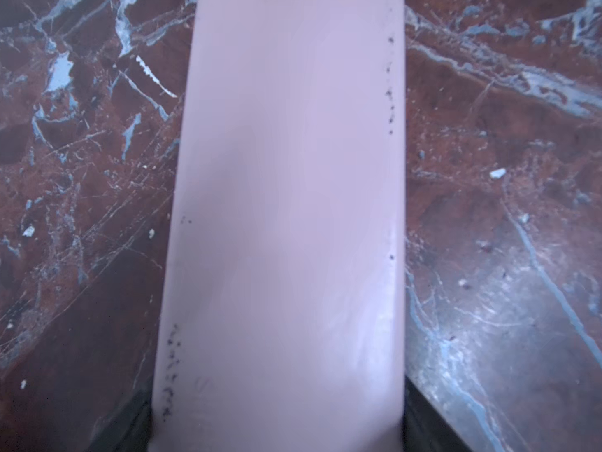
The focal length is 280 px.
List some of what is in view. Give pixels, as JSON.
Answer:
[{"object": "case", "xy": [289, 237]}]

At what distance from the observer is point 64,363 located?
0.112 meters

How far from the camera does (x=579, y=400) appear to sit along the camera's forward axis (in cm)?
9.7

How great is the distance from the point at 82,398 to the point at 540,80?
219 millimetres

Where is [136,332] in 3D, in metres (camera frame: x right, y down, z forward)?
(-0.070, 0.042, 0.111)

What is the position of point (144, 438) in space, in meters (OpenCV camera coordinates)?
(-0.044, 0.056, 0.074)

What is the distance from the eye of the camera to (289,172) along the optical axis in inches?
3.26

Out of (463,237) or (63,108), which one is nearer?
(463,237)

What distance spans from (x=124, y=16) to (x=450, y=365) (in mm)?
208

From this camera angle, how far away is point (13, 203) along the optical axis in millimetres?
126

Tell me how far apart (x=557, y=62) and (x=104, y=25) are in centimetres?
20.5

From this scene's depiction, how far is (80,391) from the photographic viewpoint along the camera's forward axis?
110 millimetres

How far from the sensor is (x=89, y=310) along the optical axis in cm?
11.5

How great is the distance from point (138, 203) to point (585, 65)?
7.32 inches

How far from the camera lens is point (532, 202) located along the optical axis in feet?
0.352

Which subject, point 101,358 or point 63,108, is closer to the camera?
point 101,358

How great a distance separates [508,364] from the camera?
3.93 inches
